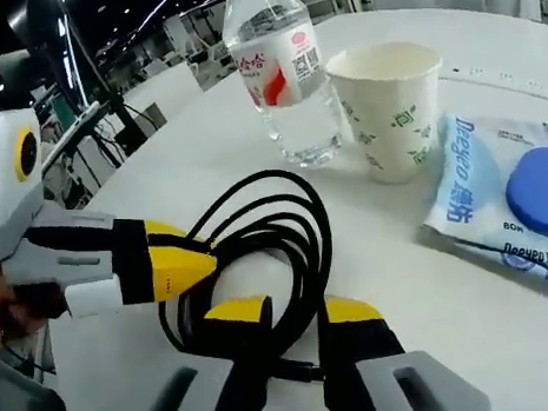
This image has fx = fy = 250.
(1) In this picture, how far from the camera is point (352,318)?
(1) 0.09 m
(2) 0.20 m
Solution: (1) 0.09 m
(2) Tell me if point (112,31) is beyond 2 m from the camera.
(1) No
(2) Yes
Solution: (2) Yes
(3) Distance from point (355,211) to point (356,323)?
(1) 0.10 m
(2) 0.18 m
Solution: (1) 0.10 m
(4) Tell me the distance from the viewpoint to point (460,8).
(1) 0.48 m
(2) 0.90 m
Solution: (1) 0.48 m
